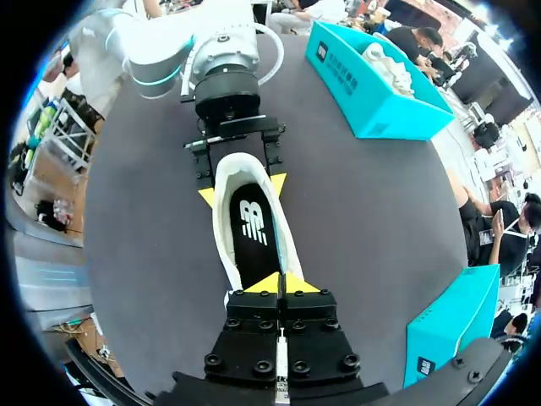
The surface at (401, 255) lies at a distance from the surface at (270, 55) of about 62.1 centimetres.
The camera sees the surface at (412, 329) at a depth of 21.9 centimetres.
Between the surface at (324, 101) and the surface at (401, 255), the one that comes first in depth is the surface at (401, 255).
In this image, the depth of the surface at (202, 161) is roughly 20.3 centimetres.
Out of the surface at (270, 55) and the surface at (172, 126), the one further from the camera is the surface at (270, 55).
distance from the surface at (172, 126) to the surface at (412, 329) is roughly 64.0 centimetres
